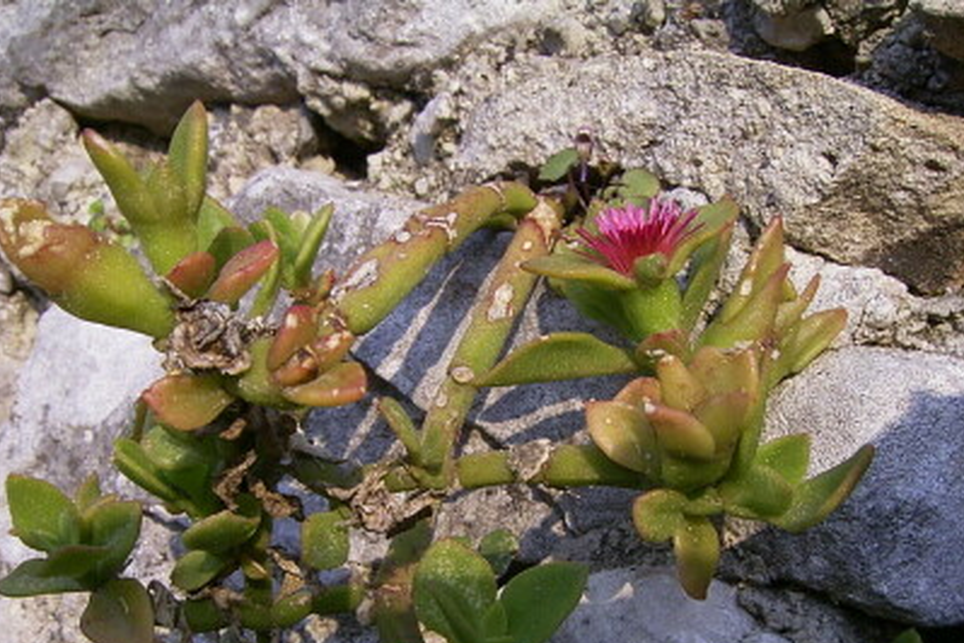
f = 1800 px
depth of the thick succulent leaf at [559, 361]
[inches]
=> Maybe 9.8 inches.
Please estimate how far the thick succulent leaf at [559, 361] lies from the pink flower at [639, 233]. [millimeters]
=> About 21 millimeters, straight-line.
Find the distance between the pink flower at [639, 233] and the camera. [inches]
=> 9.6 inches, roughly.
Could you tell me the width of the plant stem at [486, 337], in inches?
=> Looks like 0.2 inches.
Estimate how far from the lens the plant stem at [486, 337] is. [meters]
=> Depth: 0.258 meters.
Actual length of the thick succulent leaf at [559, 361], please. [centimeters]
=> close to 2.2 centimeters
